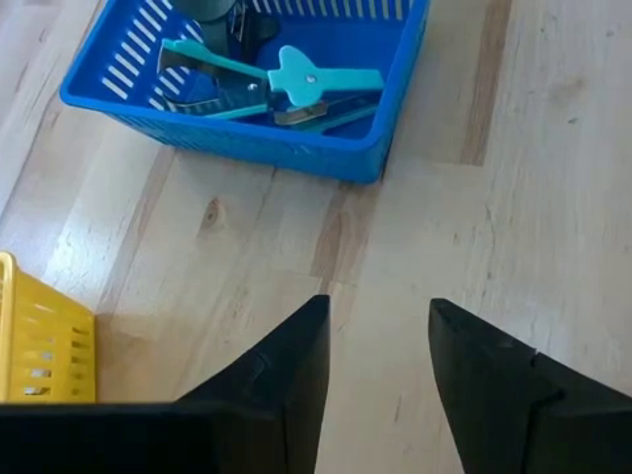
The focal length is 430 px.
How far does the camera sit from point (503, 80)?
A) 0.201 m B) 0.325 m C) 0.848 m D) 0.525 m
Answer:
A
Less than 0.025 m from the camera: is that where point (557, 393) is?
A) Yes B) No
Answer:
B
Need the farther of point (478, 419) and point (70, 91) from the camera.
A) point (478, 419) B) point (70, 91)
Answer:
B
